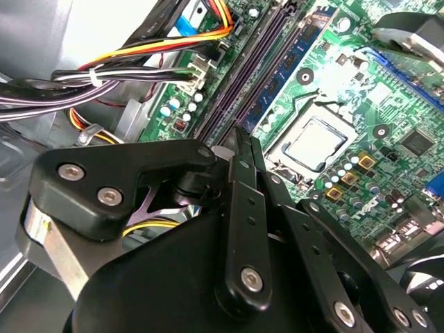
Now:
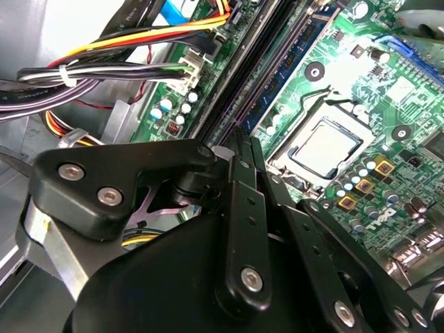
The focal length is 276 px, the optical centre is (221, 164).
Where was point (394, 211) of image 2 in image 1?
[376, 202]
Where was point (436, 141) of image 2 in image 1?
[411, 139]
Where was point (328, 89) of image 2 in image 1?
[317, 92]
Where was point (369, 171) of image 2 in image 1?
[353, 165]
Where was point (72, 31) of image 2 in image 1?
[91, 37]
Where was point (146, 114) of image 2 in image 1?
[156, 112]
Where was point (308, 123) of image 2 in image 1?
[299, 121]
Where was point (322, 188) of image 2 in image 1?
[312, 180]
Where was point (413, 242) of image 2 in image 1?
[394, 231]
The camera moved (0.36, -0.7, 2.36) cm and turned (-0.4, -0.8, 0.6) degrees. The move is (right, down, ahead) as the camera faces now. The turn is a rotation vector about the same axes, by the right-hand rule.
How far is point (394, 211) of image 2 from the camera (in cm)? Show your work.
Match in image 1: (376, 202)
Lens distortion: small
Corrected for the turn = (376, 202) rotated by (0.4, 0.8, -0.6) degrees = (381, 199)
Shift in x = 381 - 394 = -13 px
Pixels from centre = 381 - 221 = 160 px
Depth = (focal length * move right - pixels from centre * move ahead) / shift = (276 * 0.36 - 160 * 2.36) / (-13) = (99.36 - 377.6) / (-13) = -278.24 / (-13) = 21.4 cm
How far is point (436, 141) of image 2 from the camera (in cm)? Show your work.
Match in image 1: (411, 139)
Lens distortion: small
Corrected for the turn = (411, 139) rotated by (0.4, 0.8, -0.6) degrees = (417, 135)
Shift in x = 417 - 436 = -19 px
Pixels from centre = 417 - 221 = 196 px
Depth = (focal length * move right - pixels from centre * move ahead) / shift = (276 * 0.36 - 196 * 2.36) / (-19) = (99.36 - 462.56) / (-19) = -363.2 / (-19) = 19.1 cm
